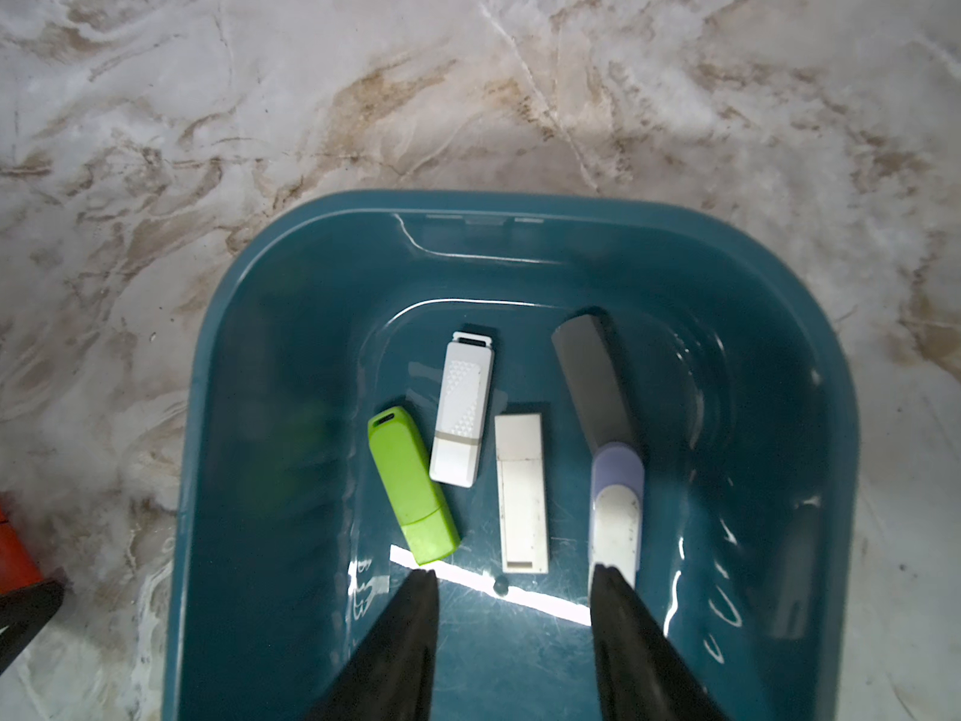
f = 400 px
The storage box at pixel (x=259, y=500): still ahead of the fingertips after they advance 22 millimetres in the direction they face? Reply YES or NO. YES
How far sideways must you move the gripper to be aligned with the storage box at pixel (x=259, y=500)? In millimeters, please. 85 millimetres left
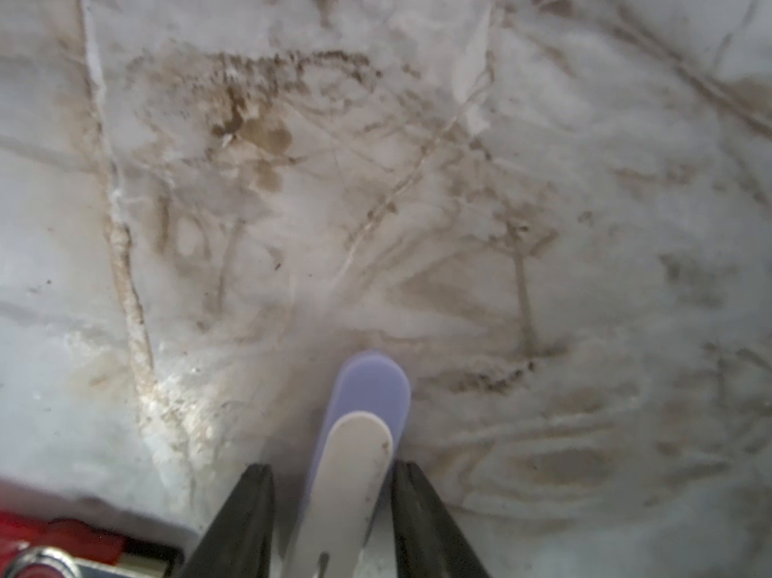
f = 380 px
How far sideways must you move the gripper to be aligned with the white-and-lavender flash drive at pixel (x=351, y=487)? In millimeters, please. 3 millimetres right
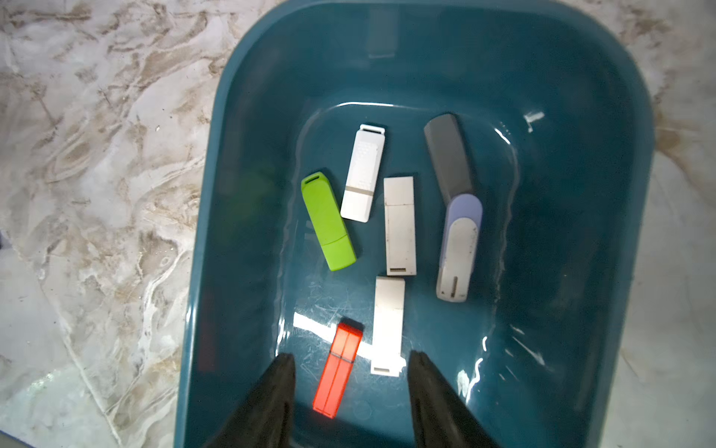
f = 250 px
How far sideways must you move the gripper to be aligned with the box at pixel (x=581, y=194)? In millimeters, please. 94 millimetres right
